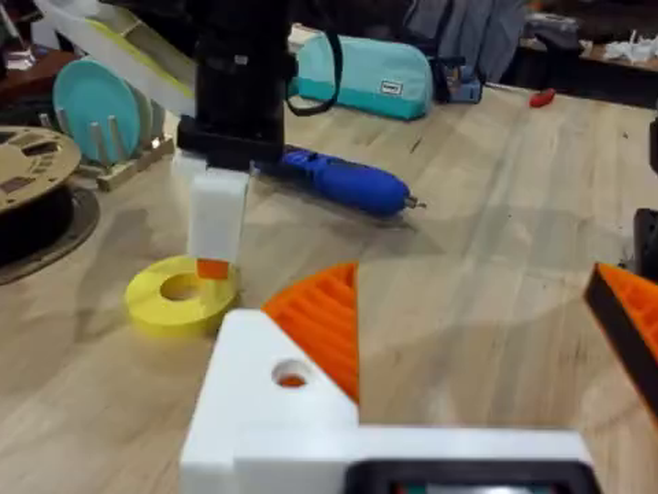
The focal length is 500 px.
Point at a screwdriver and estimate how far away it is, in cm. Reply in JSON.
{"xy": [363, 187], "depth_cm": 51.4}
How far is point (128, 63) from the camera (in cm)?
30.0
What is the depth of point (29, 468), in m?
0.292
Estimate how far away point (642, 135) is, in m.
0.751
